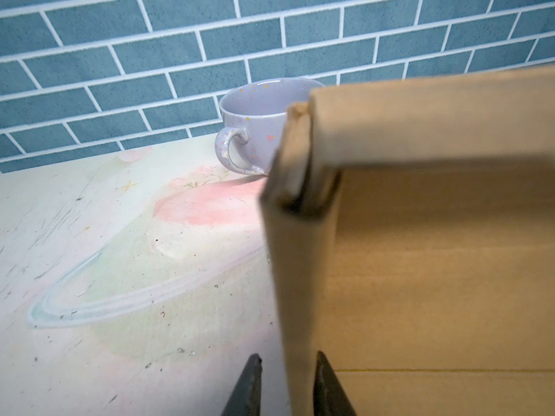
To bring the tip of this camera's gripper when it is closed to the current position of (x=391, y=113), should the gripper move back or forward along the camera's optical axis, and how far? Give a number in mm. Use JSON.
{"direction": "back", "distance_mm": 41}

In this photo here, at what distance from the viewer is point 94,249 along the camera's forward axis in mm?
244

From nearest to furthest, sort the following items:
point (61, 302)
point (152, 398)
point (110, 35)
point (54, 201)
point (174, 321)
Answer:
point (152, 398)
point (174, 321)
point (61, 302)
point (54, 201)
point (110, 35)

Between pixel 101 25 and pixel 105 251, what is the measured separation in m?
0.30

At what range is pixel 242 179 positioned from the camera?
0.30 metres

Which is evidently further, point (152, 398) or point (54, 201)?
point (54, 201)

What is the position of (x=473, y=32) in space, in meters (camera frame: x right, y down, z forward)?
(0.343, -0.283, 0.423)

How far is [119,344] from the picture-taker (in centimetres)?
16.5

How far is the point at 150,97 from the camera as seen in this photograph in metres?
0.41

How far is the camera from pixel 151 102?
415mm

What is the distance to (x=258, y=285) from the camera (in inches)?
7.27

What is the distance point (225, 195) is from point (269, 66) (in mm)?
246

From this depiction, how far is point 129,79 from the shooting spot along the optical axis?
0.39 metres

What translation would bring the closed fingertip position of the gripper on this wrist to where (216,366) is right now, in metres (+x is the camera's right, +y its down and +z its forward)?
(-0.041, 0.037, 0.055)

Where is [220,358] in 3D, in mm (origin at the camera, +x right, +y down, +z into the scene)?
(-37, 92, 147)

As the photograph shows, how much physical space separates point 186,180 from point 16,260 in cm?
18.5

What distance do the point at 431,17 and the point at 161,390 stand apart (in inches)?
22.59

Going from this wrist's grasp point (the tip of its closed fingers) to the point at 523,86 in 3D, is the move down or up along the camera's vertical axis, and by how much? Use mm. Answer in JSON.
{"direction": "up", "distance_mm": 81}

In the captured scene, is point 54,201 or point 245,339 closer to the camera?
point 245,339

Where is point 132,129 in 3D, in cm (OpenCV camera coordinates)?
(-25.6, -12.8, 43.5)

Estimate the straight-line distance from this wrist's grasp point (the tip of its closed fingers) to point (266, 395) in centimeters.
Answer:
5.9

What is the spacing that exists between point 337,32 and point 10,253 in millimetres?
509

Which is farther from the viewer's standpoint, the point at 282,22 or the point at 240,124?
the point at 282,22

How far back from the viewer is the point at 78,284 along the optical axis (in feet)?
0.70

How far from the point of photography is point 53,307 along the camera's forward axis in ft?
0.65

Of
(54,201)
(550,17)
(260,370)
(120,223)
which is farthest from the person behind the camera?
(550,17)

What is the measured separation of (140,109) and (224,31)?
0.605 ft
